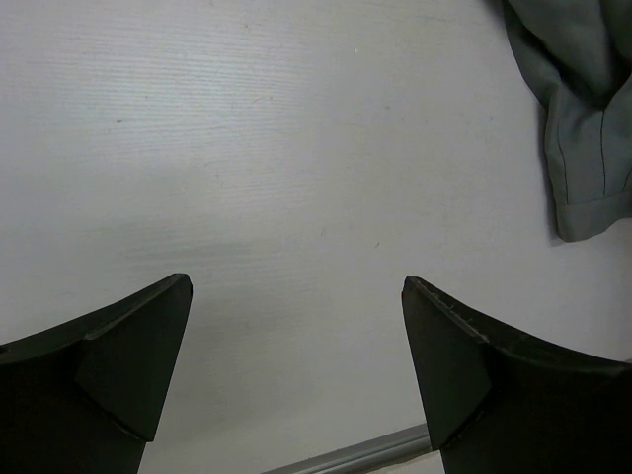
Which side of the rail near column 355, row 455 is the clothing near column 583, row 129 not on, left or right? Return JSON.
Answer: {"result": "left"}
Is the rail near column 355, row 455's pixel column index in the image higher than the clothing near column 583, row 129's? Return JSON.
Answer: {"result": "no"}
